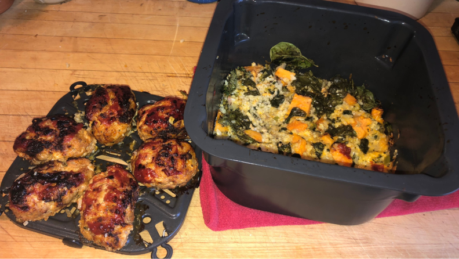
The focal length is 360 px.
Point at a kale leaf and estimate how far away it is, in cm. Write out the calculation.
Position in the image: (289, 56)
Opposite edges: (270, 49), (314, 65)
Span in pixels = sqrt((314 - 270)^2 + (65 - 49)^2) = 47 px
Actual span: about 5.8 cm
Depth = focal length * actual span / span in pixels = 360 * 5.8 / 47 = 44.4 cm
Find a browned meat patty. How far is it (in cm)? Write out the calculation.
Position in the image: (109, 208)
Opposite edges: (101, 245), (117, 165)
Span in pixels = sqrt((117 - 101)^2 + (245 - 165)^2) = 82 px
Actual span: about 8.1 cm
Depth = focal length * actual span / span in pixels = 360 * 8.1 / 82 = 35.6 cm
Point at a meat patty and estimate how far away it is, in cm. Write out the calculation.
Position in the image: (49, 189)
Opposite edges: (10, 209), (93, 165)
Span in pixels = sqrt((93 - 10)^2 + (209 - 165)^2) = 94 px
Actual span: about 9.4 cm
Depth = focal length * actual span / span in pixels = 360 * 9.4 / 94 = 36.0 cm
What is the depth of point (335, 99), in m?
0.44
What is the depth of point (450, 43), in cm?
58.2
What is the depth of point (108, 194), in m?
0.36
